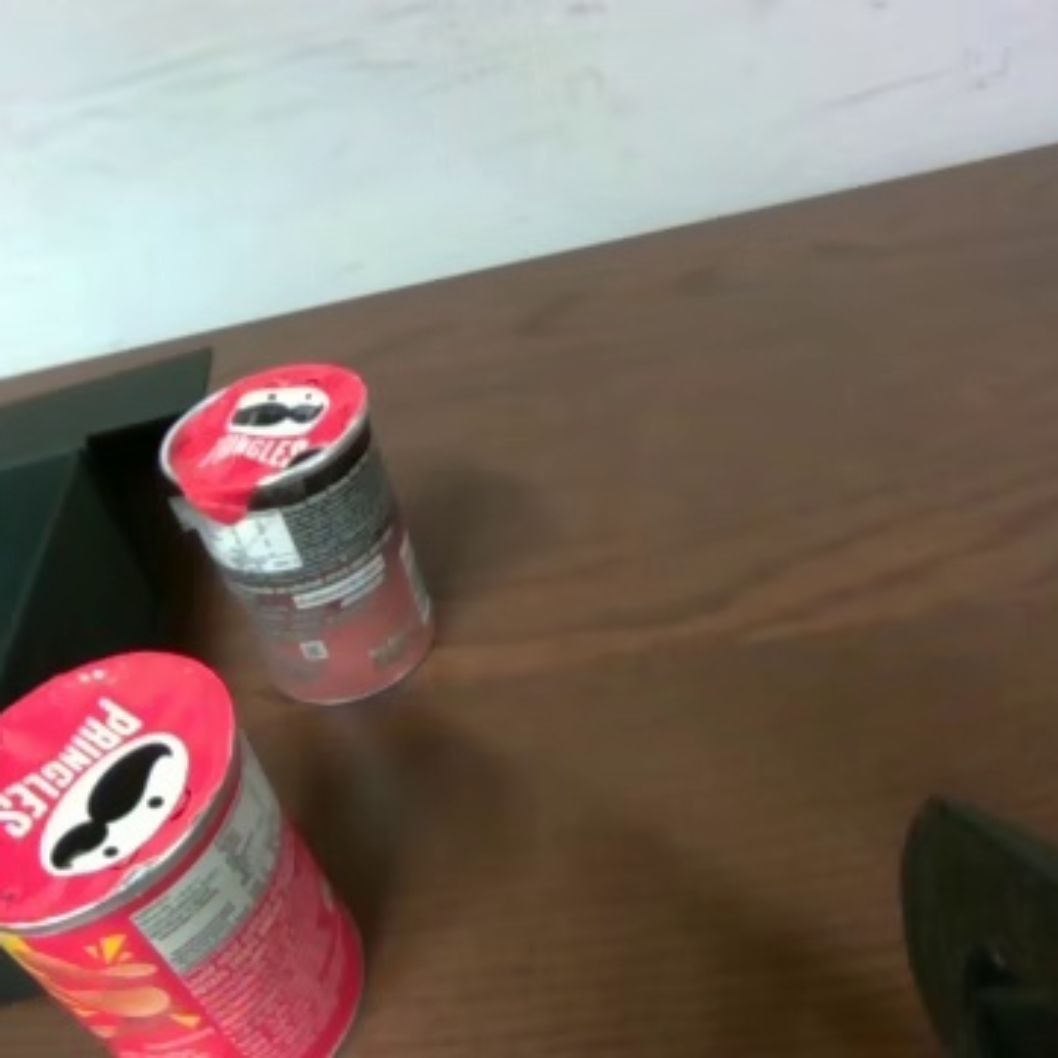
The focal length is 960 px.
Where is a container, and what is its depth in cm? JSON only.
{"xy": [171, 915], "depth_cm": 18.9}
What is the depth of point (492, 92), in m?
0.551
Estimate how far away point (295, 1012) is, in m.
0.226
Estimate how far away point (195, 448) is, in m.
0.305
